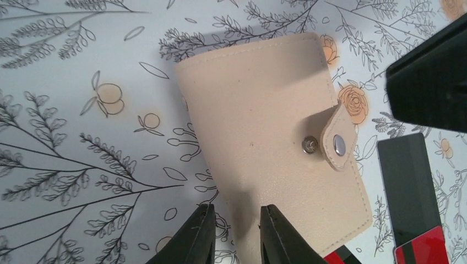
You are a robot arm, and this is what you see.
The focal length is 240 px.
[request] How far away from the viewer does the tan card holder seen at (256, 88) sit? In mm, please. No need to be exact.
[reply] 102 mm
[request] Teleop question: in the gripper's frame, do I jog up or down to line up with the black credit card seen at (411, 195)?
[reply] down
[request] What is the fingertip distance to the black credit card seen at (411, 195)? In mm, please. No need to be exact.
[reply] 144 mm
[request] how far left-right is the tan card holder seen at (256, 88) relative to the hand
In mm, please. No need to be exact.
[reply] 7 mm right
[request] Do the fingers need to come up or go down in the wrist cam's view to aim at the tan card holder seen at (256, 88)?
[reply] up
